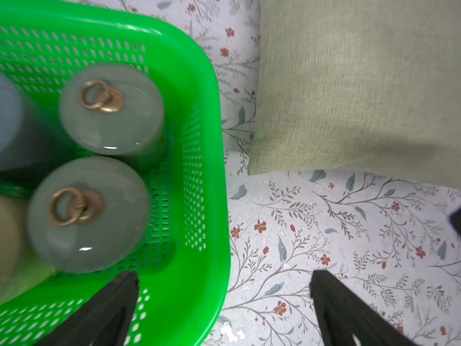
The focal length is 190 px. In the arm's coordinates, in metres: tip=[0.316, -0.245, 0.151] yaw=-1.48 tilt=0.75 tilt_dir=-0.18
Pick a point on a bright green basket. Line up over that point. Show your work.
Bright green basket: at (209, 179)
Spot straight below the gripper: (213, 260)
Error right in the picture ~ -0.005 m
Error up in the picture ~ 0.058 m
Picture right, in the arm's axes = (cos(yaw), sin(yaw)) = (cos(-1.48), sin(-1.48)) = (0.091, -0.996)
Picture up, in the arm's axes = (-sin(yaw), cos(yaw)) = (0.996, 0.091)
Move = error right * picture right + error up * picture up = -0.005 * (0.091, -0.996) + 0.058 * (0.996, 0.091) = (0.057, 0.010) m
Target = tip + move = (0.316, -0.245) + (0.057, 0.010) = (0.373, -0.235) m
Length of the move = sqrt(0.057**2 + 0.010**2) = 0.058 m
Lined up already (within 0.02 m)? 0.058 >= 0.02, so no
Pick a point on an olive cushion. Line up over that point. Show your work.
Olive cushion: at (370, 90)
Spot straight below the gripper: (213, 260)
Error right in the picture ~ 0.144 m
Error up in the picture ~ 0.140 m
Picture right, in the arm's axes = (cos(yaw), sin(yaw)) = (cos(-1.48), sin(-1.48)) = (0.091, -0.996)
Picture up, in the arm's axes = (-sin(yaw), cos(yaw)) = (0.996, 0.091)
Move = error right * picture right + error up * picture up = 0.144 * (0.091, -0.996) + 0.140 * (0.996, 0.091) = (0.153, -0.131) m
Target = tip + move = (0.316, -0.245) + (0.153, -0.131) = (0.469, -0.376) m
Length of the move = sqrt(0.153**2 + (-0.131)**2) = 0.201 m
Lined up already (within 0.02 m)? 0.201 >= 0.02, so no
